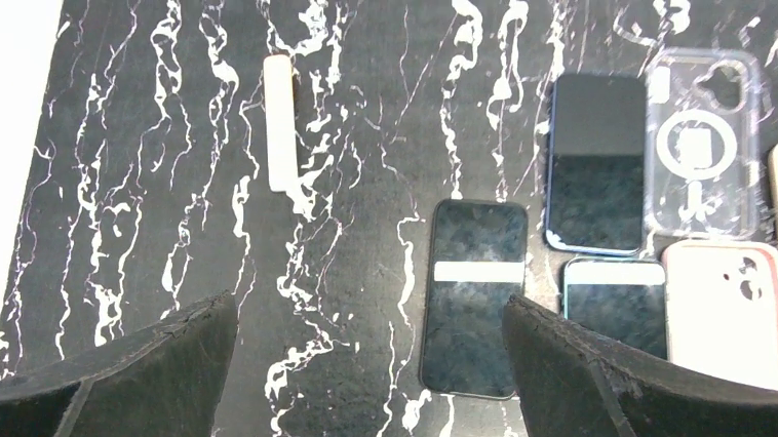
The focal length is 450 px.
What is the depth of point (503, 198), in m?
0.350
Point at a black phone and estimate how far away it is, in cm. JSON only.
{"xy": [474, 298], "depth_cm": 33.4}
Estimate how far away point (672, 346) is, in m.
0.311
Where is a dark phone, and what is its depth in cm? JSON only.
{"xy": [594, 164], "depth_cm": 34.2}
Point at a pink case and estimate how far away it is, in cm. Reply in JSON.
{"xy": [728, 313], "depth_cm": 31.3}
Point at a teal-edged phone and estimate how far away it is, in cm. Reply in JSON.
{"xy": [615, 318], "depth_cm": 31.9}
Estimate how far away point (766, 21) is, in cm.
35.7
